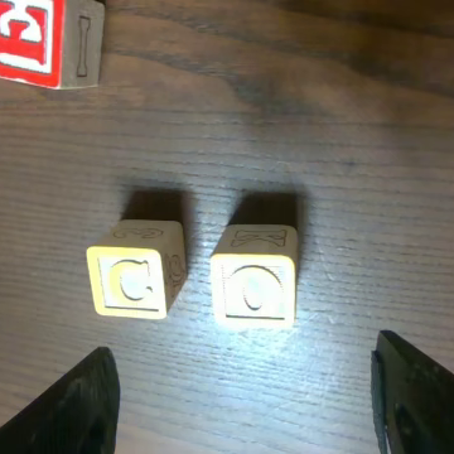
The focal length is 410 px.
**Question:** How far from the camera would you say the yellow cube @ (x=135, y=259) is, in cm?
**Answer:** Estimated at 15.2 centimetres.

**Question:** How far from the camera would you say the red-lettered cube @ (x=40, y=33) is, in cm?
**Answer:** Estimated at 13.0 centimetres.

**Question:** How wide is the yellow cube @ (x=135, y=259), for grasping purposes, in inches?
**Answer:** 1.5 inches or so.

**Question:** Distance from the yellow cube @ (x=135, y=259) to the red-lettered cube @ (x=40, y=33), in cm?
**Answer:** Roughly 8.1 centimetres.

